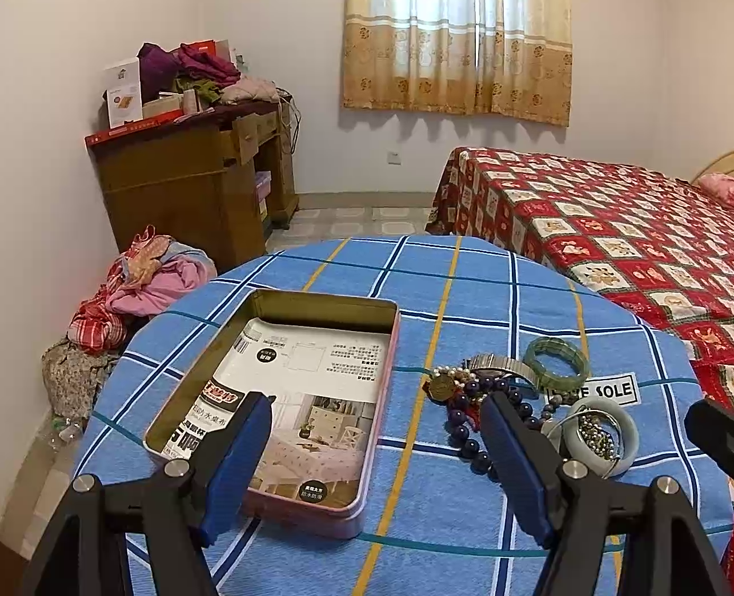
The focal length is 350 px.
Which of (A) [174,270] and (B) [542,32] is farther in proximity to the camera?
(B) [542,32]

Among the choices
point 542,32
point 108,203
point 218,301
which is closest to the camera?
point 218,301

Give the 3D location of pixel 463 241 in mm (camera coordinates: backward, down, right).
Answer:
(-497, -83, 141)

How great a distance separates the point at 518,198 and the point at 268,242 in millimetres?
1484

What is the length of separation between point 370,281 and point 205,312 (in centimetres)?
19.3

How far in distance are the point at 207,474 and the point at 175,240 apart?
134.0 centimetres

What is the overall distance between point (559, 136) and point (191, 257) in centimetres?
229.3

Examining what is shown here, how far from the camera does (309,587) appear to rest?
14.7cm

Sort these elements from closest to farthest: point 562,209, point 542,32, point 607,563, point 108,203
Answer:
point 607,563, point 562,209, point 108,203, point 542,32

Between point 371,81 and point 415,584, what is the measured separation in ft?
7.19

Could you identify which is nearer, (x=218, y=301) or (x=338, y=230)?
(x=218, y=301)

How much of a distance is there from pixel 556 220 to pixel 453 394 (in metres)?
0.53

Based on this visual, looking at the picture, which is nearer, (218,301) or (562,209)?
(218,301)

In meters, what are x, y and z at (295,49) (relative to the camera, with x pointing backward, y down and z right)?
(-1.707, -1.499, -0.438)

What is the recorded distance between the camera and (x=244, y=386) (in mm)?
283

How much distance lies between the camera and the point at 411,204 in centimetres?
230.3

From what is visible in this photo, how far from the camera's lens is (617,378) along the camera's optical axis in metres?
0.26

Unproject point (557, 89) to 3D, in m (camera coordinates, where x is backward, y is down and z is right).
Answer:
(-1.717, -1.348, 1.210)

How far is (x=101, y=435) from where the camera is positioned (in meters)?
0.22

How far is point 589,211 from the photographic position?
0.67 meters

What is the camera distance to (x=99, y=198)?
103.7cm

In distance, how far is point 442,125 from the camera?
199.9cm

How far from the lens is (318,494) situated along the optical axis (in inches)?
8.01
